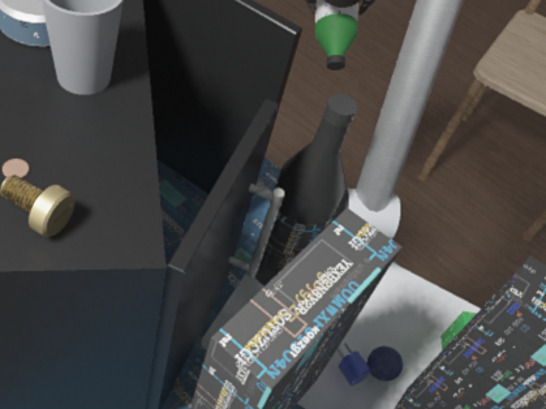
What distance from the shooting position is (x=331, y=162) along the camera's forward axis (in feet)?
2.41

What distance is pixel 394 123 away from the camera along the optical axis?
2.449ft

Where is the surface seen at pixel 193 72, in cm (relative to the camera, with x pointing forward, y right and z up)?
(83.8, -9.9, 16.3)

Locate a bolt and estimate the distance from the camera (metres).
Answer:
(41, 205), 0.475 metres

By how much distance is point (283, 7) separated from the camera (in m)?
2.80

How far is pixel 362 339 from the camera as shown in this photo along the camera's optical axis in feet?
2.89

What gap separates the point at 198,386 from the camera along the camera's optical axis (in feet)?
1.91

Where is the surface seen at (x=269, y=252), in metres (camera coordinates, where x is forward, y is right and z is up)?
(0.847, -0.006, -0.060)

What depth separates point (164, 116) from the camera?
923mm

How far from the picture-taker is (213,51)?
2.620ft

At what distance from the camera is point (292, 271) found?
1.861ft
